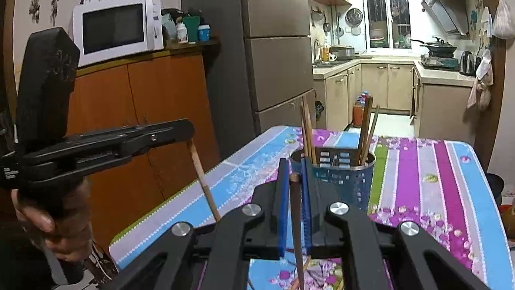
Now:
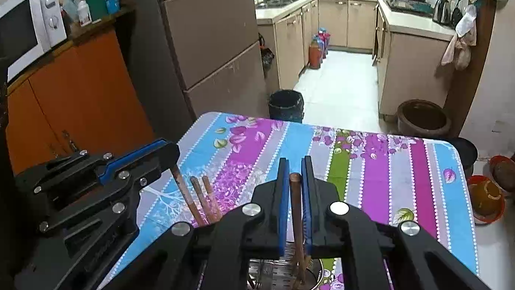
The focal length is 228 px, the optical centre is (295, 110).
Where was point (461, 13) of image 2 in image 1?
[480, 60]
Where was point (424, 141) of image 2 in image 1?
[445, 141]
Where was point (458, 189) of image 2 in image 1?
[472, 166]
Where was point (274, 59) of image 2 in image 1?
[324, 112]
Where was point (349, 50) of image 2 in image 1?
[389, 112]
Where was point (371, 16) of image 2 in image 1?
[409, 78]
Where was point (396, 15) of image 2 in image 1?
[428, 71]
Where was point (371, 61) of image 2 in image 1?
[409, 120]
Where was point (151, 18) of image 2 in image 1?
[236, 51]
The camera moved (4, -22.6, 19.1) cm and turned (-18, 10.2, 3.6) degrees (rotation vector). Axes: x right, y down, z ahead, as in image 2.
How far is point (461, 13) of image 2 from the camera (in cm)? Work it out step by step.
Same point in image 1: (480, 60)
Lens distortion: too large to triangulate
Depth by eye ≈ 115.6 cm
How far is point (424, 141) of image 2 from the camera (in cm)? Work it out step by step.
Same point in image 1: (445, 141)
Lens distortion: too large to triangulate
Depth by eye ≈ 54.9 cm
